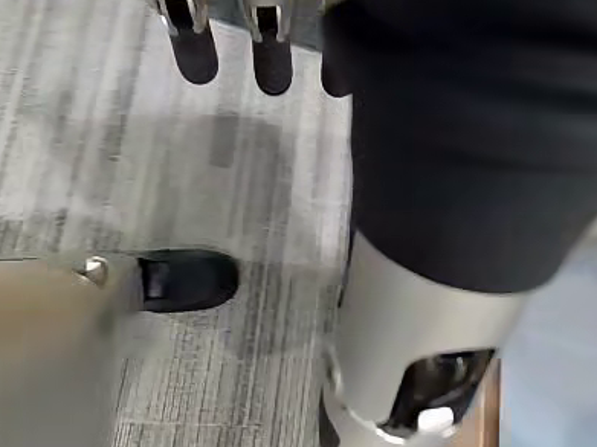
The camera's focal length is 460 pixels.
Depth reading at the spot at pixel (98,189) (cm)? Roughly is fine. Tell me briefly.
I'd estimate 58 cm.
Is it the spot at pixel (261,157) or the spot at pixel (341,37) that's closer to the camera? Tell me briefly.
I'd say the spot at pixel (341,37).
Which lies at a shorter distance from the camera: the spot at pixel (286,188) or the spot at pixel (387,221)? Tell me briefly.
The spot at pixel (387,221) is the nearer one.
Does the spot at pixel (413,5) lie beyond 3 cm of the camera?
yes
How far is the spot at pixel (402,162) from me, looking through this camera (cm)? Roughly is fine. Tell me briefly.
About 6 cm from the camera.
